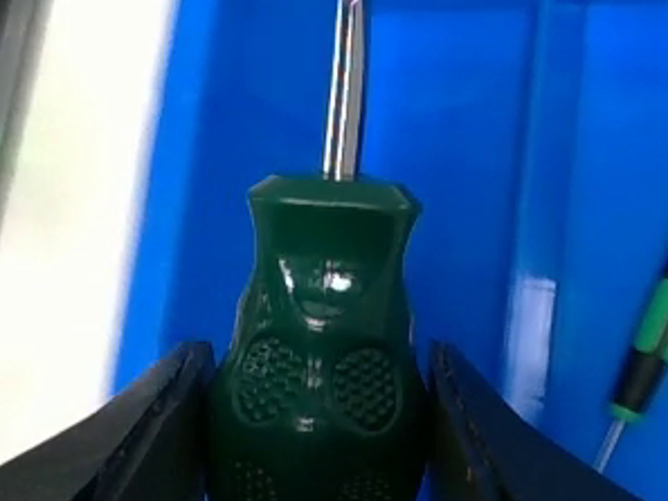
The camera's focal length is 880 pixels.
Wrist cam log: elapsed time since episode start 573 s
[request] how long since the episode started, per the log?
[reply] It's been 573 s since the episode started.
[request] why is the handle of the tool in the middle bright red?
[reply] it's not red, it's dark green
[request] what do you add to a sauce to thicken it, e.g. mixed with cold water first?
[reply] cornstarch
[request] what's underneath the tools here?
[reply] a blue divided tray
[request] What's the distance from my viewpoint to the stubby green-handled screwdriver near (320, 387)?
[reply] Its depth is about 11.7 cm.
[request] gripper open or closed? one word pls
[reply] Closed
